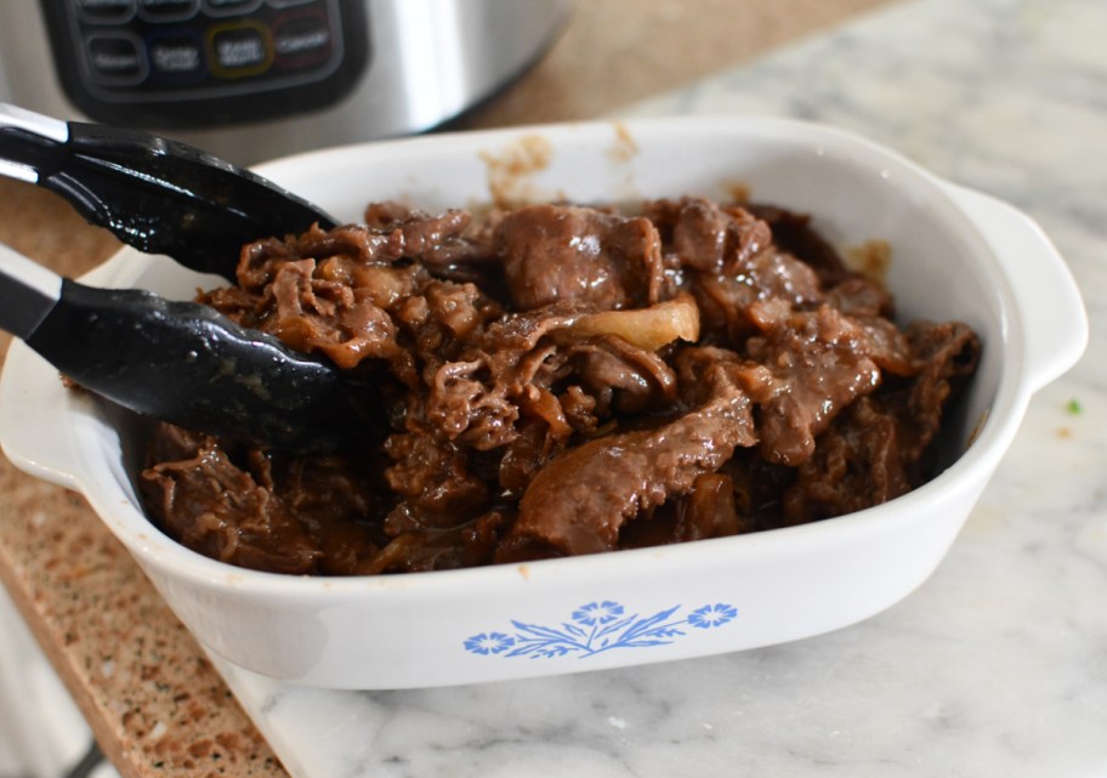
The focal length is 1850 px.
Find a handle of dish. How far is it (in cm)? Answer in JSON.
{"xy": [1032, 285], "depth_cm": 52.6}
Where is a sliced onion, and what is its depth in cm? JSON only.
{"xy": [645, 323], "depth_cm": 52.0}
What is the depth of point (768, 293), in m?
0.556
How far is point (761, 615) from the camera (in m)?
0.475
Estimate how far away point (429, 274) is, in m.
0.537
